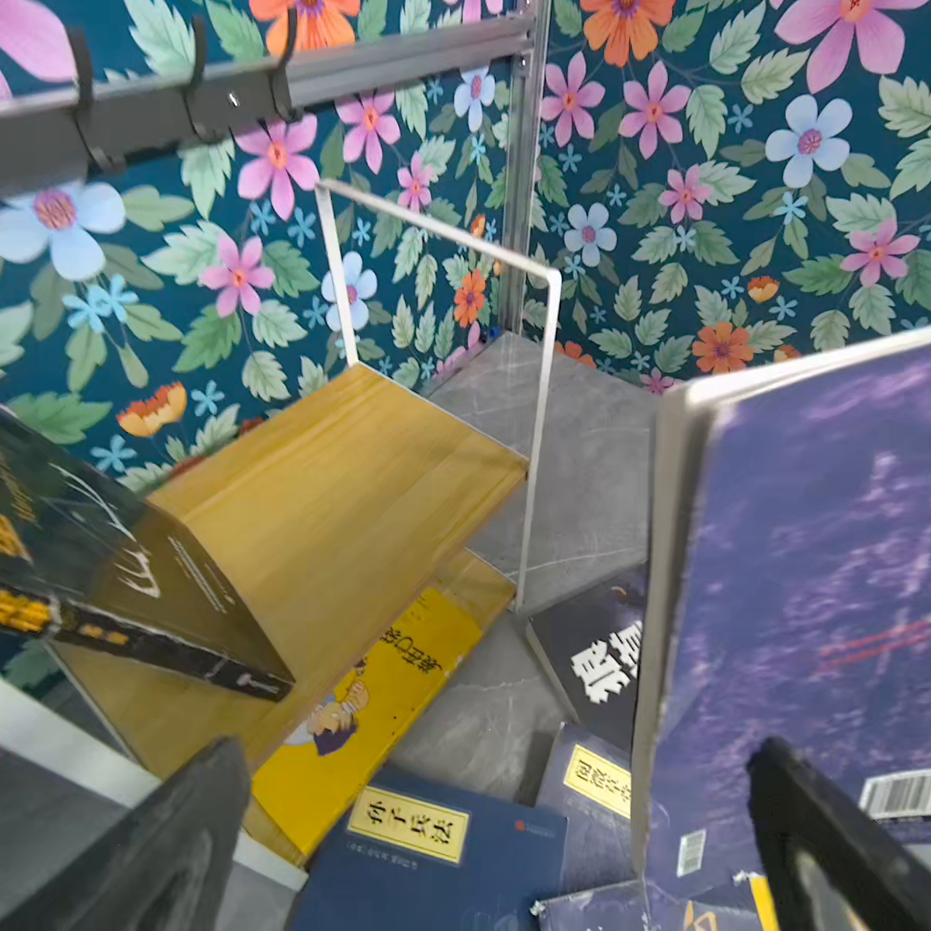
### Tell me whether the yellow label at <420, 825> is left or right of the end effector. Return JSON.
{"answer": "left"}

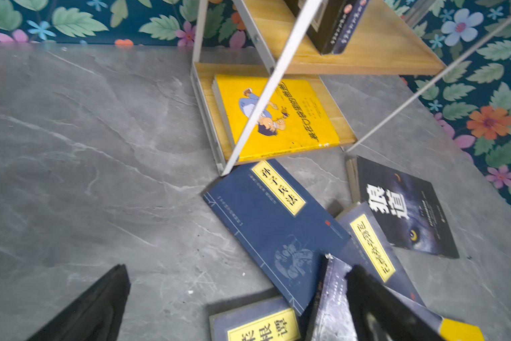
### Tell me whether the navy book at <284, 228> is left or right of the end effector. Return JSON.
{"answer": "right"}

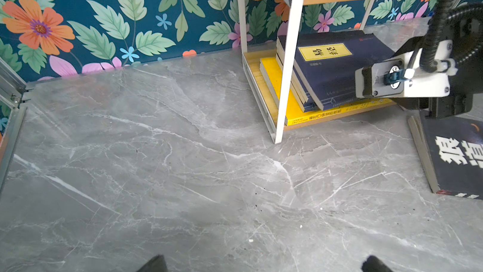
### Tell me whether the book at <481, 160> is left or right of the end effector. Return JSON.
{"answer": "right"}

